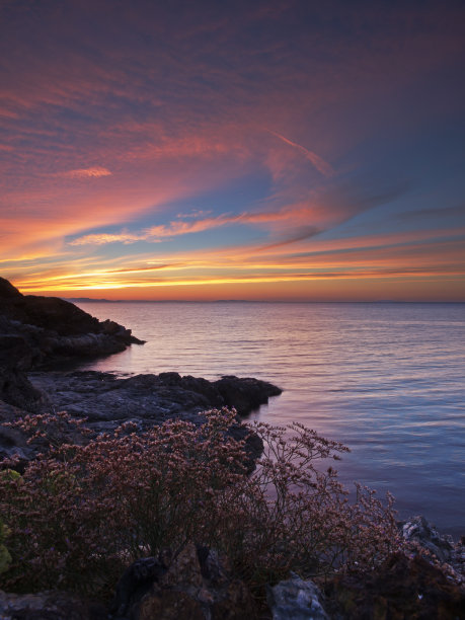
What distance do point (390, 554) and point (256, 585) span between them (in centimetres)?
129

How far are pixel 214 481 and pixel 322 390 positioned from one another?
2474 cm

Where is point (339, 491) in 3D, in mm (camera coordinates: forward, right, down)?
(5129, 1359, 2301)

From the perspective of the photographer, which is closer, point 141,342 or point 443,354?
point 443,354

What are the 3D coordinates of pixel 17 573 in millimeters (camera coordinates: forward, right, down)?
(3281, -1739, 2137)

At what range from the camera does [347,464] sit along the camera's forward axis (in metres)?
14.1

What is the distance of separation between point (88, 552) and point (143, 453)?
106cm

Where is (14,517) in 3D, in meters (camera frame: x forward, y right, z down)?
(3.58, -1.93, 1.83)

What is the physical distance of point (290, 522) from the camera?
450 centimetres

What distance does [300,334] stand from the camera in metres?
77.6

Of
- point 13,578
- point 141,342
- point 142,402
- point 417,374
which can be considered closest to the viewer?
point 13,578

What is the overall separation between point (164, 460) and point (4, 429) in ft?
16.5

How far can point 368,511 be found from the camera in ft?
19.6

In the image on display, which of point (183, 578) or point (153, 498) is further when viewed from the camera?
point (153, 498)

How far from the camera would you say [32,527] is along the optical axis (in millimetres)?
3510

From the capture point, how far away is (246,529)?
407cm

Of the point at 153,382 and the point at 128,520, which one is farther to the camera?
the point at 153,382

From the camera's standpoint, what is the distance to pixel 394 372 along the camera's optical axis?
3453cm

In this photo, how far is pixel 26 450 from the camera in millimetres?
7562

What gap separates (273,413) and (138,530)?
1890 centimetres

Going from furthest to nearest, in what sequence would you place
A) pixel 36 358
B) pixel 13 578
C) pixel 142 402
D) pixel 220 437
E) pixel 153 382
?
pixel 36 358 > pixel 153 382 > pixel 142 402 > pixel 220 437 > pixel 13 578

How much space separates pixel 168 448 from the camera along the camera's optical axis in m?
5.48

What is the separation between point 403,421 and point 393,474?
705cm
